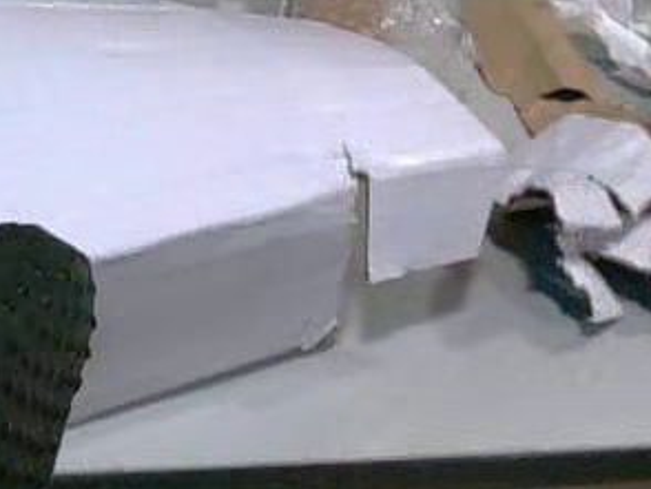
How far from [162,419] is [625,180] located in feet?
0.613

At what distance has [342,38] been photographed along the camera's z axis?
299mm

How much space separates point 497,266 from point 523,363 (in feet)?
0.154

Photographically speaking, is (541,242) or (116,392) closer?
(116,392)

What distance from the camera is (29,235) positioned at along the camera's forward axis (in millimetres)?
92

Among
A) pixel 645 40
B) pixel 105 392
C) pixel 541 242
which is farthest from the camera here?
pixel 645 40

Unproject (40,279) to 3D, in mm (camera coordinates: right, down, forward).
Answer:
(-28, 3, 87)

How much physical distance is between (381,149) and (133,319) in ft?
0.271

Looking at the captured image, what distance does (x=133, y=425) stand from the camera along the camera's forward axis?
0.237 meters

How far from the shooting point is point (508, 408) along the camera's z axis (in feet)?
0.862

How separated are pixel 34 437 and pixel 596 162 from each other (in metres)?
0.272

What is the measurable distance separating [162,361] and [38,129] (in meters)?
0.069

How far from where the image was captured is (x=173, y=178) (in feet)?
0.725

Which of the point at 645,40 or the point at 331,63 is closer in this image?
the point at 331,63

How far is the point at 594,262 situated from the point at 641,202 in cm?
3.1

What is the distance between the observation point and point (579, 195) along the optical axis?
12.18 inches

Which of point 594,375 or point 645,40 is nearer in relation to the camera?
point 594,375

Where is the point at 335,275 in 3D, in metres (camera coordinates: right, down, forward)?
(0.002, 0.009, 0.259)

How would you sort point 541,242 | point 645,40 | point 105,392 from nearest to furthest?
point 105,392, point 541,242, point 645,40

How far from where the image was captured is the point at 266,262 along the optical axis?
0.786ft

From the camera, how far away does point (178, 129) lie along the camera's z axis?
0.763 ft

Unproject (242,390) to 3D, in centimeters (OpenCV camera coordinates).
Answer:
(-2.3, 4.0, 24.7)

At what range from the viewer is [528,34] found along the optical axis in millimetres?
453
